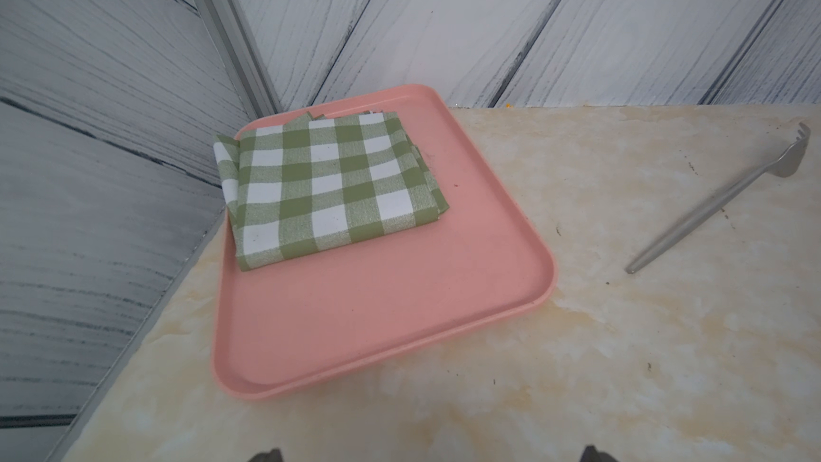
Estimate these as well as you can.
> Camera view: the grey fork left or right of the gripper?
That's right.
> Straight-line distance, gripper fingertips to the pink tray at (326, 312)? Use cm.
roughly 13.0 centimetres
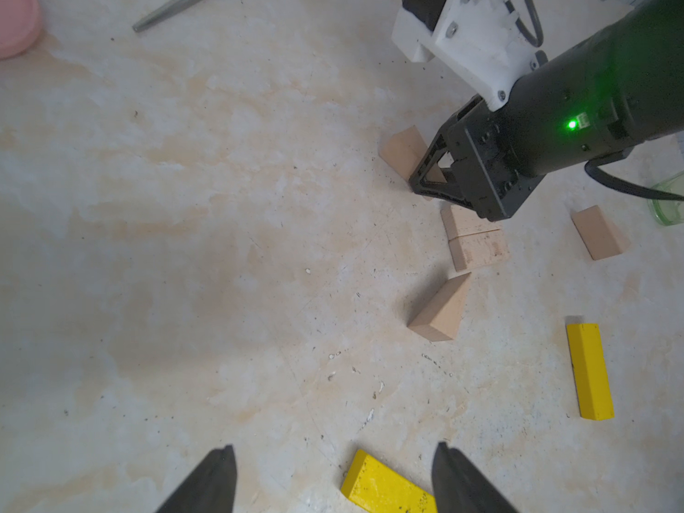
> Camera view: the yellow bar at (375, 487) left or right of the gripper?
That's right.
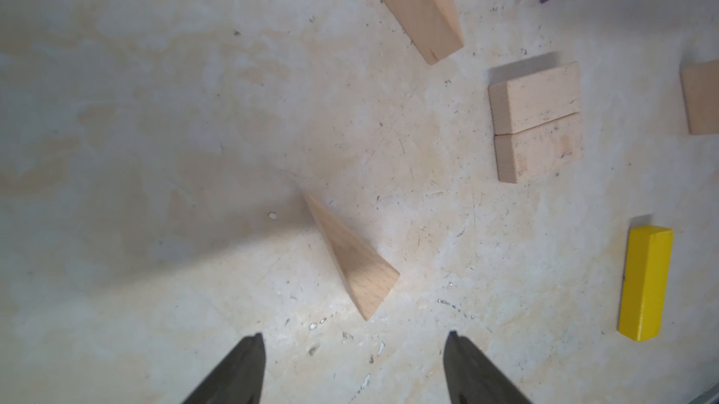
> Camera view: the yellow wooden bar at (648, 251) left or right of the gripper?
That's right.
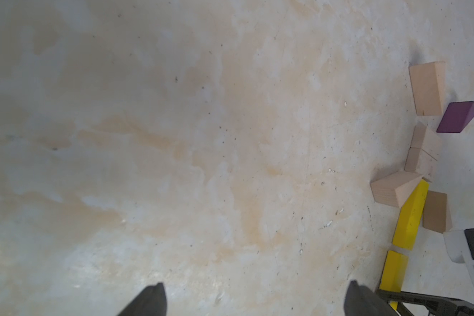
> Camera view: the yellow wooden bar at (412, 210) left or right of the gripper?
That's right.
